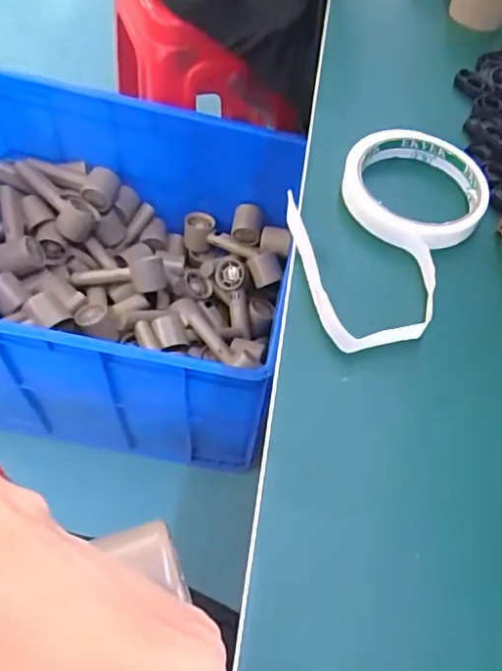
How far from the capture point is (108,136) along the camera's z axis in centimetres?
103.5

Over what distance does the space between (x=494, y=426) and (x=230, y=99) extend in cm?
106.8

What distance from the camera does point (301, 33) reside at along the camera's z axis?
0.819m

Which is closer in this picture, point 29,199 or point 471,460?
point 471,460

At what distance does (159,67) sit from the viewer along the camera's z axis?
1032 mm

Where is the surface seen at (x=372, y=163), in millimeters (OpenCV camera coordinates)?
(83, -115, 385)

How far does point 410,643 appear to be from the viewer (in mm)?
228

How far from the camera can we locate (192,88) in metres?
1.084

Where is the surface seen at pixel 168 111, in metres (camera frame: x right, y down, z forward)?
(-0.128, -0.361, 0.975)

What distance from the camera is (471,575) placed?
24.2 centimetres

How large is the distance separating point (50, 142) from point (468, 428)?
38.37 inches

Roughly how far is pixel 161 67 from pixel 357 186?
2.603 ft

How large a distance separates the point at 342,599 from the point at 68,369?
0.637 meters

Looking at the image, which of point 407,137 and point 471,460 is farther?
point 407,137

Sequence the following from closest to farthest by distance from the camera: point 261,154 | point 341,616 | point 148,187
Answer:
point 341,616, point 261,154, point 148,187

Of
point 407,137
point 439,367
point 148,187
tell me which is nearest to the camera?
point 439,367

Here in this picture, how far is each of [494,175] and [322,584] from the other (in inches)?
11.41

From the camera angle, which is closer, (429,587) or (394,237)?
(429,587)

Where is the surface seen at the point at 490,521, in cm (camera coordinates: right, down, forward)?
(11.5, 8.9, 25.8)

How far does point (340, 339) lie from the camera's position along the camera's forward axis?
29.9 centimetres

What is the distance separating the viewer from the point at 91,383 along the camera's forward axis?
2.708 feet

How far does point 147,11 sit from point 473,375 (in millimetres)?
898

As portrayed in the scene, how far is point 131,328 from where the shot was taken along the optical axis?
0.972 meters
